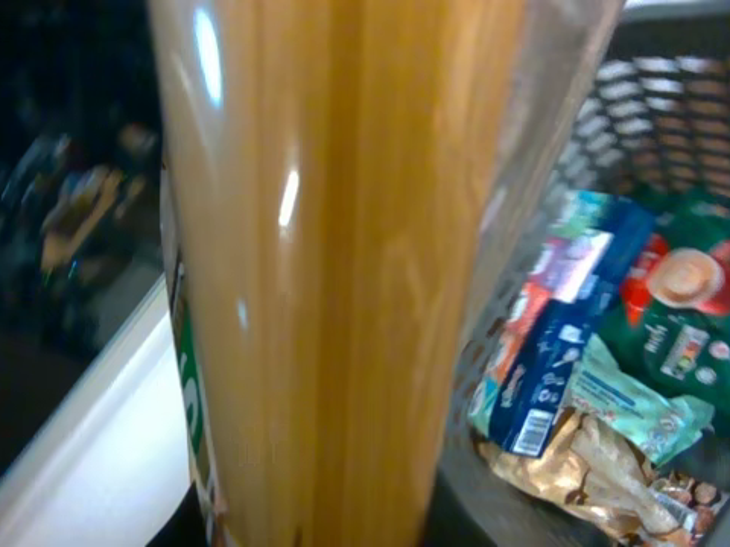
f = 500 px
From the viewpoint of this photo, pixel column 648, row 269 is 0.500 metres away.
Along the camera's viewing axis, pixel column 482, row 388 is 0.559 metres out.
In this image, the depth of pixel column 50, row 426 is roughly 0.470 metres.
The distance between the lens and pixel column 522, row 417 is 0.517 metres.
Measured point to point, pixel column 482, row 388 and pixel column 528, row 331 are 0.081 metres apart.
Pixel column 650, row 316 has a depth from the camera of 0.481 metres.
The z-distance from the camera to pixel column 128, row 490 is 0.531 metres.
